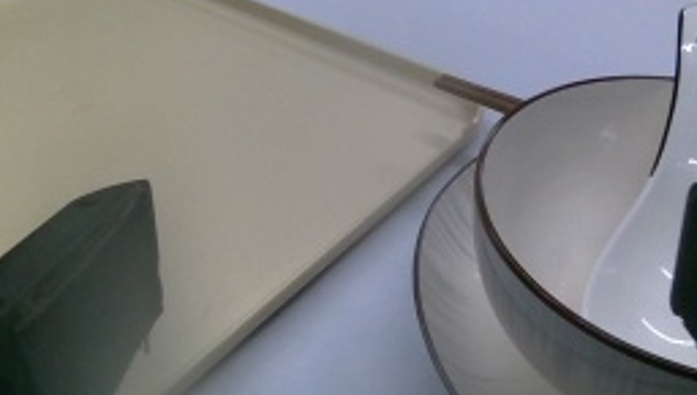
> Can you tell how far the point at x=613, y=69 is from the camera (cm)? A rough figure will do.
33 cm
> Say whether the point at x=200, y=298 sits closer to the lens than the point at x=570, y=23 does. (Y/N)
Y
> Distance from camera to the point at x=431, y=42: does it exceed 80 cm? (Y/N)
N
